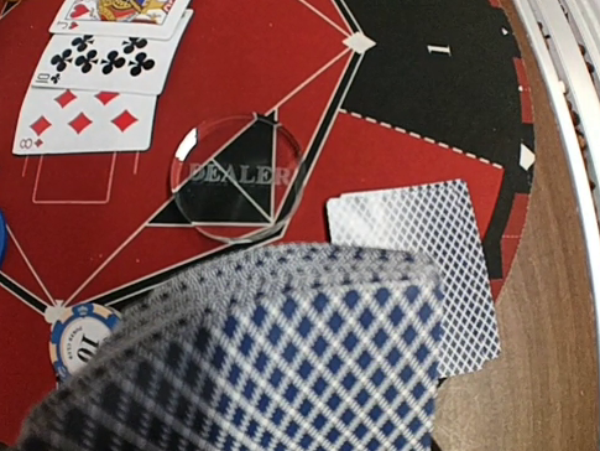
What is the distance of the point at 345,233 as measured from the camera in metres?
0.179

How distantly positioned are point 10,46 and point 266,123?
0.186m

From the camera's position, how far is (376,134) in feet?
0.637

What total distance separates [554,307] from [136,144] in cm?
22.2

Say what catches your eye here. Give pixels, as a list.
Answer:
- clear dealer disc (236, 175)

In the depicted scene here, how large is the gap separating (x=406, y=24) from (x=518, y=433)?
0.223 metres

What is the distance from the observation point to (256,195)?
0.600 ft

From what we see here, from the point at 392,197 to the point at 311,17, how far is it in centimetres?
11.2

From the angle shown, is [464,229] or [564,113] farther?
[564,113]

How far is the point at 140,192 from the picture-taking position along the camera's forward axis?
0.186 metres

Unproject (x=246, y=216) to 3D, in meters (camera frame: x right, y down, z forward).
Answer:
(-0.023, -0.004, 0.181)

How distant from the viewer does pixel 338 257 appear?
0.203ft

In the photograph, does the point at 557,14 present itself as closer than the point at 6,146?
No

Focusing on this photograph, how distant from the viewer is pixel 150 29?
0.203 m

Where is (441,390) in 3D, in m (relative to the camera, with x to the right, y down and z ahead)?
(0.062, 0.073, 0.168)

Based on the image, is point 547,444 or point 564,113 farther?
point 564,113

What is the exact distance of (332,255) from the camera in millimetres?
63

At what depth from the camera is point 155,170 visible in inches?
7.42
